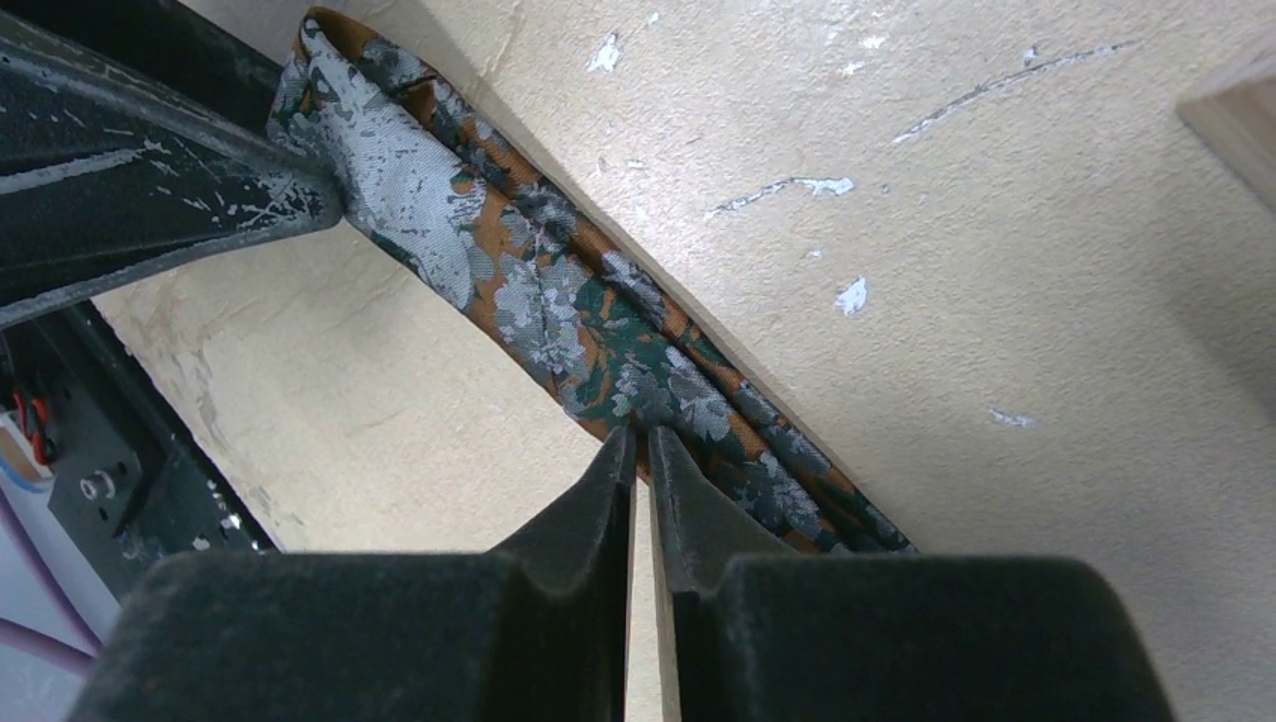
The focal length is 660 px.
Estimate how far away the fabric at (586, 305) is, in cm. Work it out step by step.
True size ~ 3.5 cm
Edge pixels: (525, 368), (631, 259)
Size in pixels = sqrt((631 - 525)**2 + (368 - 259)**2) = 152 px
Depth = focal length * true size / size in pixels = 660 * 3.5 / 152 = 15.2 cm
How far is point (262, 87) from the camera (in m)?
0.158
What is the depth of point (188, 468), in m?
0.260
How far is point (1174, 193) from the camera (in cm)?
10.1
